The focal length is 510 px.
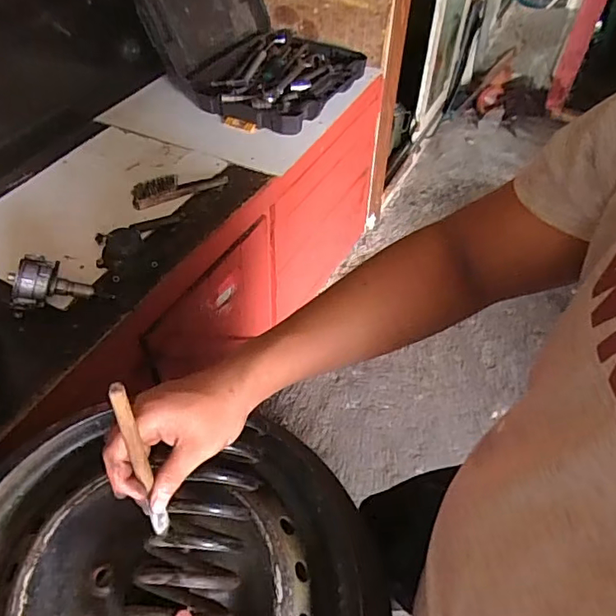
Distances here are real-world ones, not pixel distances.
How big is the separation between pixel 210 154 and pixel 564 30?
189.9cm

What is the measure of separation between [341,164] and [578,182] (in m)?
1.26

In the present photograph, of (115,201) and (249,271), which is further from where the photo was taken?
(249,271)

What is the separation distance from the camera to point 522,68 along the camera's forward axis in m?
2.40

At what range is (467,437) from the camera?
4.853 feet

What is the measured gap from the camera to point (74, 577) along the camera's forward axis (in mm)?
480

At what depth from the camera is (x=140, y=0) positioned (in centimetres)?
120.2

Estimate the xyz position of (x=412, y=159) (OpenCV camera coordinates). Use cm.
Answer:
(44.2, -65.0, 222.7)

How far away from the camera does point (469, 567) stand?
334mm

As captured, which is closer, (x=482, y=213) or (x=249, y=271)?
(x=482, y=213)

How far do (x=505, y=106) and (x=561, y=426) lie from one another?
254.2cm

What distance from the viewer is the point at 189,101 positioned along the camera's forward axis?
1.31 meters

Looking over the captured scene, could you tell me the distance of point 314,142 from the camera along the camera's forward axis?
1.24 meters

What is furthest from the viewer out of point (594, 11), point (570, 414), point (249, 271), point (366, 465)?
point (594, 11)

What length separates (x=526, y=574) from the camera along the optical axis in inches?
11.46

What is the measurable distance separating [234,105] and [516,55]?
1.75m

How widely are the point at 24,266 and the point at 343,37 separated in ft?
3.75

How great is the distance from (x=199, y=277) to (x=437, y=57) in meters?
1.68

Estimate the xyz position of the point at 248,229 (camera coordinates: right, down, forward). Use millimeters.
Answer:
(-136, -176, 1111)

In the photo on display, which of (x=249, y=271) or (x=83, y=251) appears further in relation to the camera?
(x=249, y=271)

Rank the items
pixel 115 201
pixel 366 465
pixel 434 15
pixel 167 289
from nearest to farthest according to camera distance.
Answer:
1. pixel 167 289
2. pixel 115 201
3. pixel 366 465
4. pixel 434 15

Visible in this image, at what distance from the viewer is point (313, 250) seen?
1614 mm

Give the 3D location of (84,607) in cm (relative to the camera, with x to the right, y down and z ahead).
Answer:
(-21.3, 28.1, 47.4)
